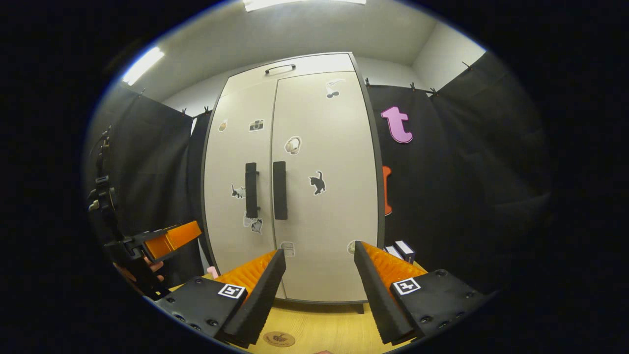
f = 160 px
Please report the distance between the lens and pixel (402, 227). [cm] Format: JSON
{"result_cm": 75.9}
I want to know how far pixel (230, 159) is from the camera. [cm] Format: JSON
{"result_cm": 39.7}
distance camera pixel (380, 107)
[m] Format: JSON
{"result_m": 0.843}
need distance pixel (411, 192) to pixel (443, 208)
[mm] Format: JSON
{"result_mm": 268}
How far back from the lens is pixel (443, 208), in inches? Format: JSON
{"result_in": 27.5}
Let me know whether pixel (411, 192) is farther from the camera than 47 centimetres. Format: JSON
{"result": true}
